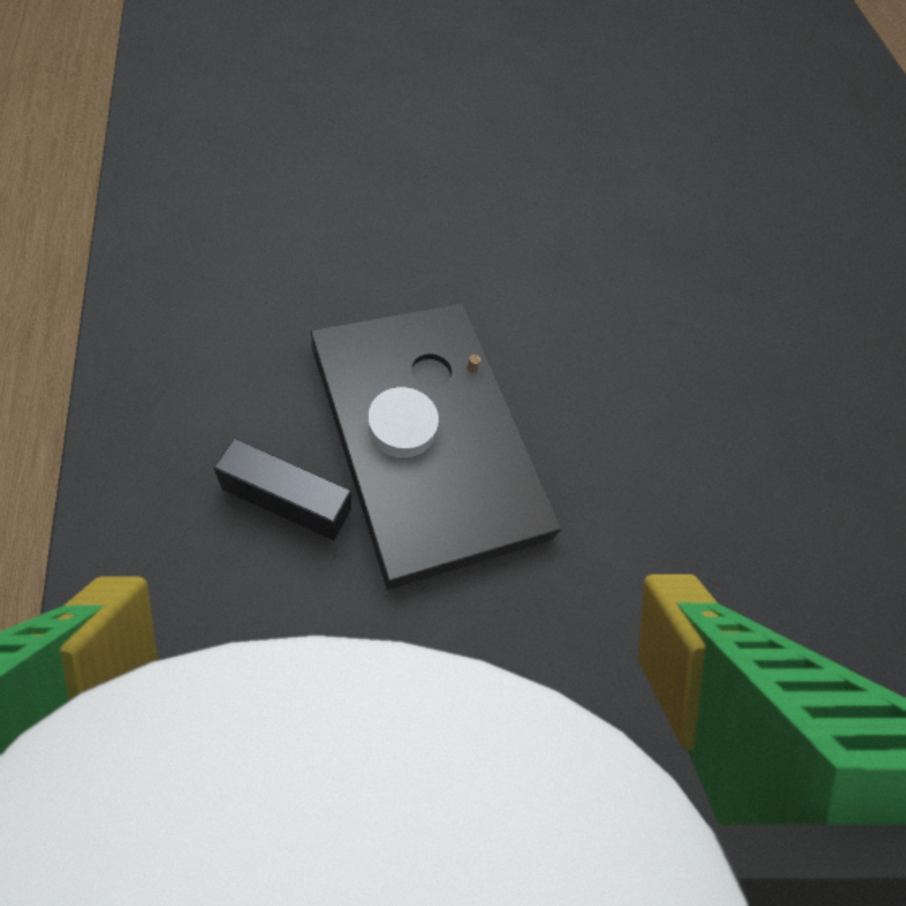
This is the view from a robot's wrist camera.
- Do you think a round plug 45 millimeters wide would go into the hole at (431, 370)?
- no
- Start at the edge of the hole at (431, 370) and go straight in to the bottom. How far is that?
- roughly 6 millimeters
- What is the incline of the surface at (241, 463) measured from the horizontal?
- roughly 0 deg
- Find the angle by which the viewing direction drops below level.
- roughly 61 deg
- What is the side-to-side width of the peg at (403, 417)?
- roughly 36 millimeters
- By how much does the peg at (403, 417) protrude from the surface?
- roughly 11 millimeters
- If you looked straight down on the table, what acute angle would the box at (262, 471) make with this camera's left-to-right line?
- roughly 23 deg
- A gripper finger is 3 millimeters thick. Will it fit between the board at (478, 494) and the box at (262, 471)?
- yes
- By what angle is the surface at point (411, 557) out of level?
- roughly 0 deg
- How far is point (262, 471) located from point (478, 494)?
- roughly 106 millimeters
